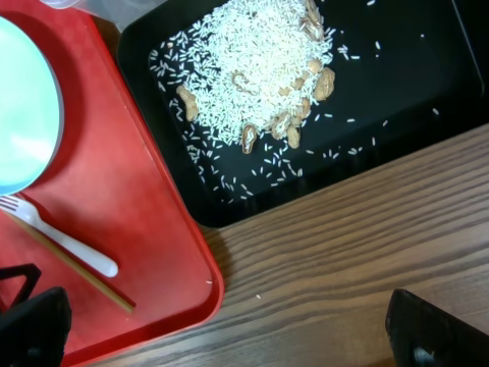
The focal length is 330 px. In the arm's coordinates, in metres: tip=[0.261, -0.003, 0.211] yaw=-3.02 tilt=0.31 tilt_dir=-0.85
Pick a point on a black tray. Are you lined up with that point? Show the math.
Black tray: pixel (456, 70)
Where the gripper would land: (272, 180)
Error right in the image ~ 0.144 m
Error up in the image ~ 0.094 m
Image right, in the arm's axes = (cos(yaw), sin(yaw)) = (cos(-3.02), sin(-3.02)) = (-0.993, -0.121)
Image up, in the arm's axes = (-sin(yaw), cos(yaw)) = (0.121, -0.993)
Move = error right * image right + error up * image up = 0.144 * (-0.993, -0.121) + 0.094 * (0.121, -0.993) = (-0.132, -0.111) m
New position = tip + move = (0.261, -0.003) + (-0.132, -0.111) = (0.129, -0.114) m
Length of the move = sqrt((-0.132)**2 + (-0.111)**2) = 0.172 m
Lined up (within 0.02 m)? 0.172 >= 0.02, so no
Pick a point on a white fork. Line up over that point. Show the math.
White fork: pixel (10, 204)
Where the gripper would land: (272, 180)
Error right in the image ~ -0.291 m
Error up in the image ~ -0.036 m
Image right, in the arm's axes = (cos(yaw), sin(yaw)) = (cos(-3.02), sin(-3.02)) = (-0.993, -0.121)
Image up, in the arm's axes = (-sin(yaw), cos(yaw)) = (0.121, -0.993)
Move = error right * image right + error up * image up = -0.291 * (-0.993, -0.121) + (-0.036) * (0.121, -0.993) = (0.285, 0.071) m
New position = tip + move = (0.261, -0.003) + (0.285, 0.071) = (0.546, 0.068) m
Length of the move = sqrt(0.285**2 + 0.071**2) = 0.294 m
Lined up before moving (within 0.02 m)? 0.294 >= 0.02, so no
